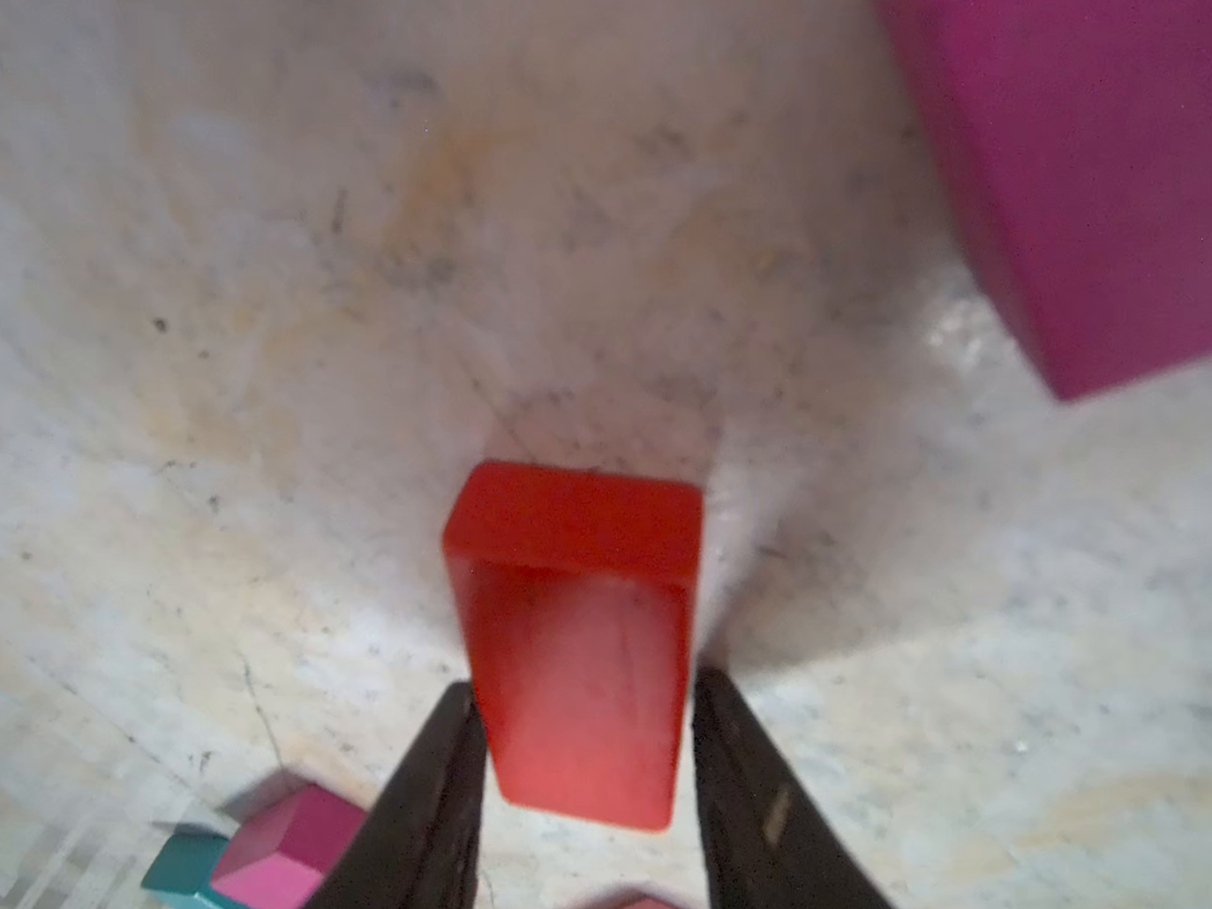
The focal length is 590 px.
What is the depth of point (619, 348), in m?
0.068
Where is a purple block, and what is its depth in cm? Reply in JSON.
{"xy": [290, 842], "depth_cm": 14.6}
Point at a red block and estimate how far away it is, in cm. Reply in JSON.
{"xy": [573, 551], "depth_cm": 7.1}
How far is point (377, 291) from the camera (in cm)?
7.0
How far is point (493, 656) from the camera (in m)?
0.081
